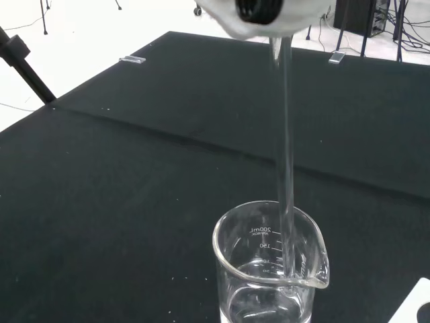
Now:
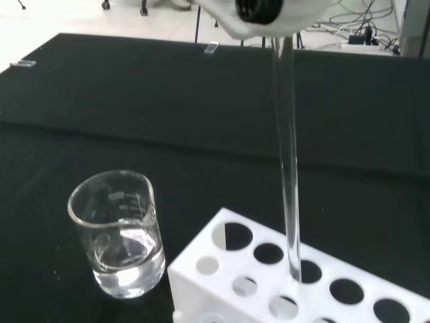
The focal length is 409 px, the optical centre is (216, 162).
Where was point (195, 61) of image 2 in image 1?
[318, 71]
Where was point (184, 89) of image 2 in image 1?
[309, 102]
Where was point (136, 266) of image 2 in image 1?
out of view
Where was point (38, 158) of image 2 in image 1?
[149, 164]
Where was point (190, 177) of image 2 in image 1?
[327, 211]
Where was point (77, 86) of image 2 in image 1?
[189, 88]
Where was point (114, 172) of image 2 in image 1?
[265, 202]
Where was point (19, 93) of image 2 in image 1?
[129, 91]
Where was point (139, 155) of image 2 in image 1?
[261, 175]
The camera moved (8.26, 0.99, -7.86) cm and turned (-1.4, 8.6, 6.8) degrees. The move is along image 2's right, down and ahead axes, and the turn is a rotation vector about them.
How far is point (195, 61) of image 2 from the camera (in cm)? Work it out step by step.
Match in image 1: (318, 71)
Lens distortion: small
With the camera's turn undone = (318, 71) rotated by (1.4, -8.6, -6.8) degrees = (243, 55)
Disparity in x = 243 - 195 = 48 px
Pixels from centre = 243 - 216 = 27 px
Depth = (focal length × move right - pixels from centre × move ahead) / disparity = (409 × 8.26 - 27 × (-7.86)) / 48 = (3378.34 - (-212.22)) / 48 = 3590.56 / 48 = 74.8 cm
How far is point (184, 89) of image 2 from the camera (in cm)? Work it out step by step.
Match in image 1: (309, 102)
Lens distortion: small
With the camera's turn undone = (309, 102) rotated by (1.4, -8.6, -6.8) degrees = (238, 86)
Disparity in x = 238 - 184 = 54 px
Pixels from centre = 238 - 216 = 22 px
Depth = (focal length × move right - pixels from centre × move ahead) / disparity = (409 × 8.26 - 22 × (-7.86)) / 54 = (3378.34 - (-172.92)) / 54 = 3551.26 / 54 = 65.8 cm
